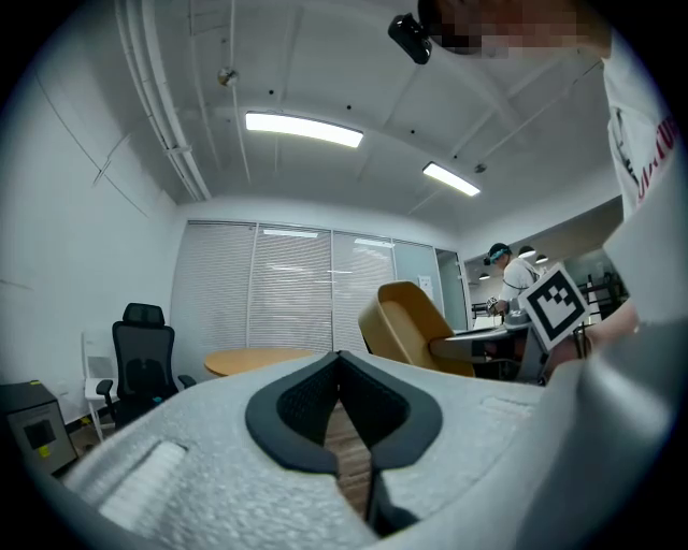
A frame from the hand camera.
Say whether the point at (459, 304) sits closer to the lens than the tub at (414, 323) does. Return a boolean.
false
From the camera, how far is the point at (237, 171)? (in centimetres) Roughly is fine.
214
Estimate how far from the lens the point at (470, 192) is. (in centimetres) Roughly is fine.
218
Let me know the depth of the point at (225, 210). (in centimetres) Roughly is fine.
197
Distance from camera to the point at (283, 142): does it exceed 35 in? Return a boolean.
true
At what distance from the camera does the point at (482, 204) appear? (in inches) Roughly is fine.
123
